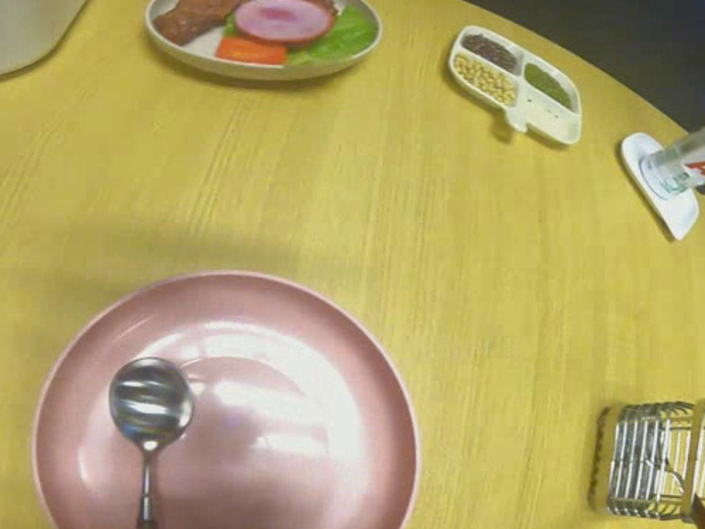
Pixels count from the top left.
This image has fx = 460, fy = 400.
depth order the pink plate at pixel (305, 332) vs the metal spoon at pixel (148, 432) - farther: The pink plate
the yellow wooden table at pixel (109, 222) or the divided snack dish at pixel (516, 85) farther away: The divided snack dish
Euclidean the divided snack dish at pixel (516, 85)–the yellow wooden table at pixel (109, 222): 40.1 centimeters
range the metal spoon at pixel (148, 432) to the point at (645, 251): 47.7 centimeters
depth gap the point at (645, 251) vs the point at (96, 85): 12.4 centimeters
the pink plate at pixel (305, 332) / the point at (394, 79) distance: 28.0 centimeters
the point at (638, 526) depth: 28.7 centimeters
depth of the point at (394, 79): 38.6 centimeters
